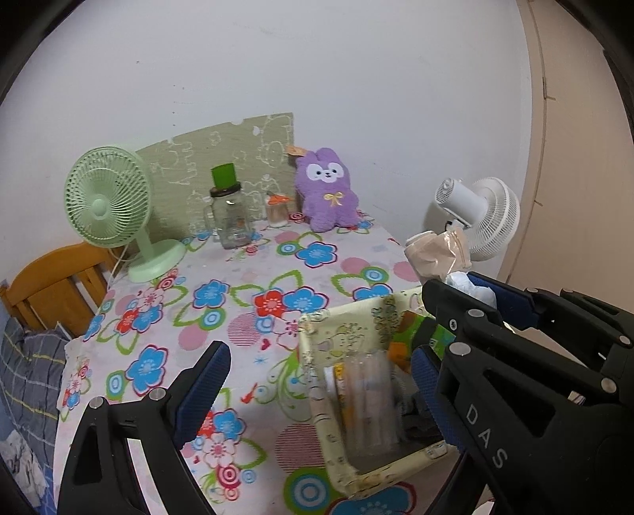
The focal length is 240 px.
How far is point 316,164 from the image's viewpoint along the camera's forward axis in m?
0.549

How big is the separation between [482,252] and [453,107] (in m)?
0.495

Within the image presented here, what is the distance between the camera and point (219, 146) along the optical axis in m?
0.513

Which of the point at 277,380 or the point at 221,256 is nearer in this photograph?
the point at 277,380

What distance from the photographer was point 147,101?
0.371 meters

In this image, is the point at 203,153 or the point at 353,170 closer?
the point at 203,153

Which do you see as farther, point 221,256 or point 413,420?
point 221,256

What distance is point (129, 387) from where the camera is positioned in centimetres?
24.9

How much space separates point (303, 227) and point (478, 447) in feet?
1.908

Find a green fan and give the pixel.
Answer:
(107,206)

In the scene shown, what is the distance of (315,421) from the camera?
14.4 centimetres

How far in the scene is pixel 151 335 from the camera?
332 millimetres

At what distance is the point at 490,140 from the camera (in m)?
0.672

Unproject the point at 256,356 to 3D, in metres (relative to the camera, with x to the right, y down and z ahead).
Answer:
(-0.083, 0.104, 0.302)

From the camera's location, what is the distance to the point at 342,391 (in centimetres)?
22.3

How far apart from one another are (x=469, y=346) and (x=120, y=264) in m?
0.808

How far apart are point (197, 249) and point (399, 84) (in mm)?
725

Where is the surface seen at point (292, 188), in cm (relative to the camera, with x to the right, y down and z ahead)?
(-7.4, -24.1, 63.5)
